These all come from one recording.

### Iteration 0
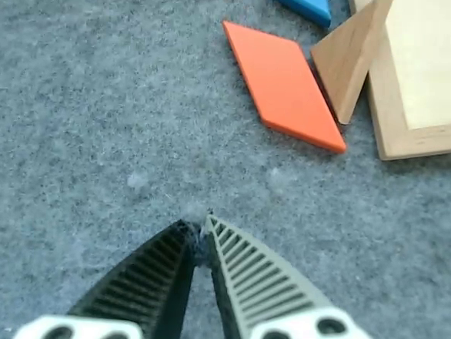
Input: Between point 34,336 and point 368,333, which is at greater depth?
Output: point 368,333

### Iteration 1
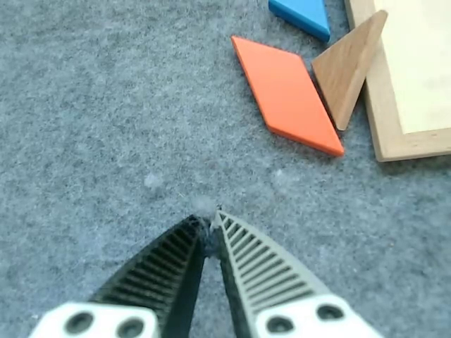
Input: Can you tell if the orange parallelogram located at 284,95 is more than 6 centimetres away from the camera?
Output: yes
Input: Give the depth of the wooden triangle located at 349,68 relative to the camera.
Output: about 13.5 centimetres

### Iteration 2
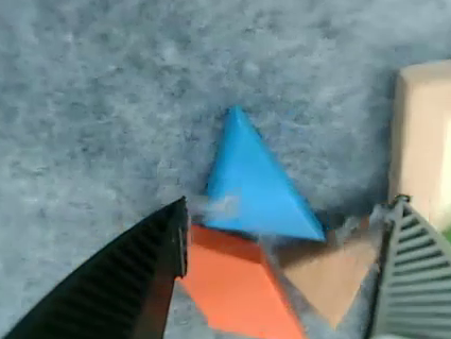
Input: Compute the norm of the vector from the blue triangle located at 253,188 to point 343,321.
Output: about 7.8 centimetres

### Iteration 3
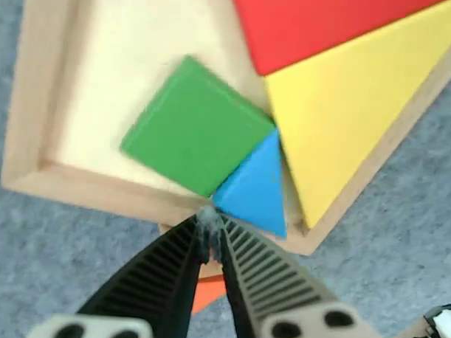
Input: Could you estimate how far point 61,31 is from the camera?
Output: about 8.9 centimetres
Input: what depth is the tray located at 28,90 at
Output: about 9.4 centimetres

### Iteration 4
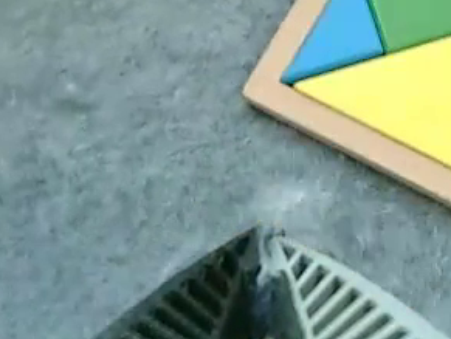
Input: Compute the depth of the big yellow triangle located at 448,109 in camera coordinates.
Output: about 21.1 centimetres
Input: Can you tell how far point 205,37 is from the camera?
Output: about 24.7 centimetres
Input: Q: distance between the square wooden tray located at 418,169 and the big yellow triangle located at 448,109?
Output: about 2.1 centimetres
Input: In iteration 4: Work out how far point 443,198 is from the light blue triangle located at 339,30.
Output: about 6.5 centimetres
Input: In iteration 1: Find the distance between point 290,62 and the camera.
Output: about 14.5 centimetres
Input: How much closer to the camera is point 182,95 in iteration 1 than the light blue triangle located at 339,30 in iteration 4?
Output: 6.3 centimetres
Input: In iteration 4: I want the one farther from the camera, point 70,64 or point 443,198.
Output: point 70,64
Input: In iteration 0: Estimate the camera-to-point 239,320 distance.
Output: about 8.1 centimetres
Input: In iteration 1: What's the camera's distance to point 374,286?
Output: about 13.0 centimetres
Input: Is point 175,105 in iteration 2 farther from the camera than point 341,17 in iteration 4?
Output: no
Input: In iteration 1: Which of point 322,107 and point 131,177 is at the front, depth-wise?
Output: point 322,107
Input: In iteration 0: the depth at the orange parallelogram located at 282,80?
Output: about 14.3 centimetres
